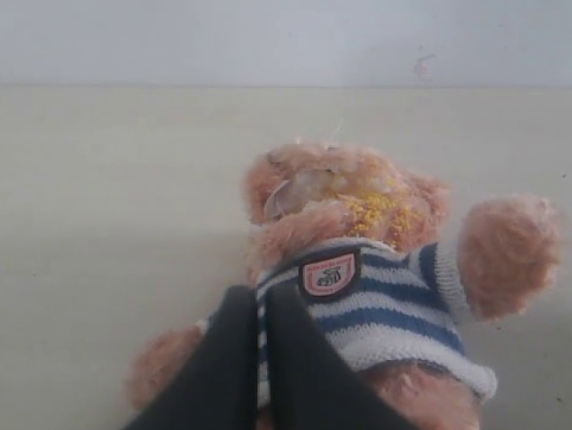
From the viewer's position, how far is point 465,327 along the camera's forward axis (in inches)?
14.73

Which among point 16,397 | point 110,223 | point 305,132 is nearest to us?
point 16,397

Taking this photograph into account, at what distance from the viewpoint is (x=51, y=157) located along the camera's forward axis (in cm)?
53.4

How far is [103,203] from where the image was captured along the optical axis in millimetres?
475

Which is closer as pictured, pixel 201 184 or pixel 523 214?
pixel 523 214

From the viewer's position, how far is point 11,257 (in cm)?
41.7

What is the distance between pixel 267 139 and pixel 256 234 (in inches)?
10.37

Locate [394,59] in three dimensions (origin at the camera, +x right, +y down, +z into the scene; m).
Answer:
(0.122, -0.175, 0.656)

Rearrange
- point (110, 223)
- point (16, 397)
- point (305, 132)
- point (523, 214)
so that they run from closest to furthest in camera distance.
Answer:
point (523, 214), point (16, 397), point (110, 223), point (305, 132)

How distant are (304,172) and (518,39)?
1.385 feet

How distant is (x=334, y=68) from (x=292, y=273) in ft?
1.416

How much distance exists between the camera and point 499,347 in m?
0.362

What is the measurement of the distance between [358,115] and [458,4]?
159 millimetres

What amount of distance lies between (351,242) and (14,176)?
0.344 metres

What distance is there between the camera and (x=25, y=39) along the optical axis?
2.092 ft

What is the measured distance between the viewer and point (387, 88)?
0.676 meters

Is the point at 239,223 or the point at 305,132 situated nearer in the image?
the point at 239,223

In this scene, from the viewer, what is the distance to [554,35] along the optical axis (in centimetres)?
64.1

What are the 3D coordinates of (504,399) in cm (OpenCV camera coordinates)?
(11.8, 9.9, 33.2)

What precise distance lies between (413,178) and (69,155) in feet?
1.084

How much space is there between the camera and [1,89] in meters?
0.657

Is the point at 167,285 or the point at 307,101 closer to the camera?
the point at 167,285

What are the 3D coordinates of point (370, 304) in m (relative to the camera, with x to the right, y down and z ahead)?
(0.036, 0.037, 0.251)
